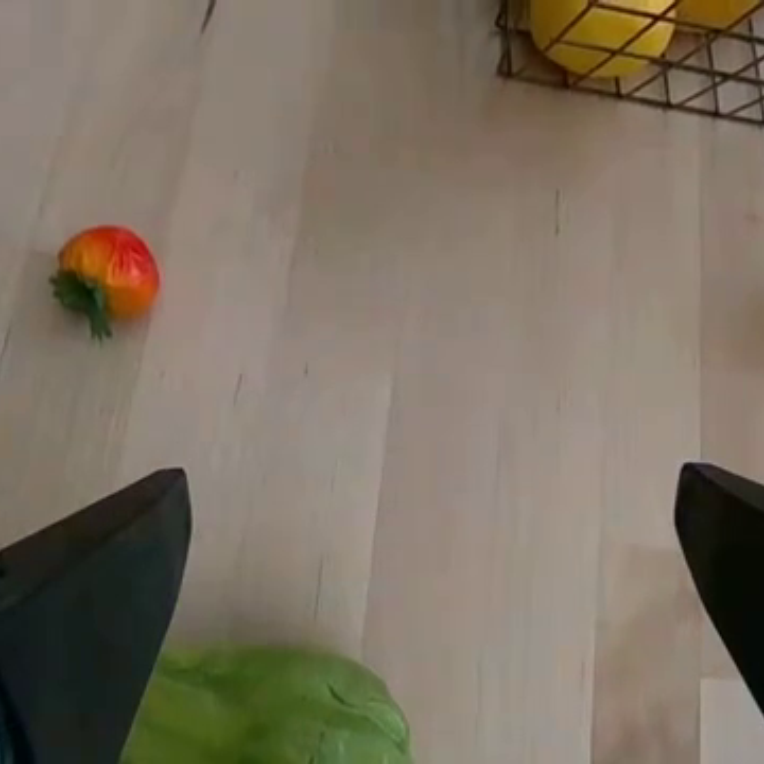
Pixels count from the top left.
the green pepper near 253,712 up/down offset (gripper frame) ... Down by 9.8 cm
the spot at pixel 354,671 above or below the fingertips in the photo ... Below
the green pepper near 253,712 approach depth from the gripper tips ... 5.3 cm
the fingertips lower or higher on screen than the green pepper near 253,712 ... Higher
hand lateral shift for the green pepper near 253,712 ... Left by 4.3 cm
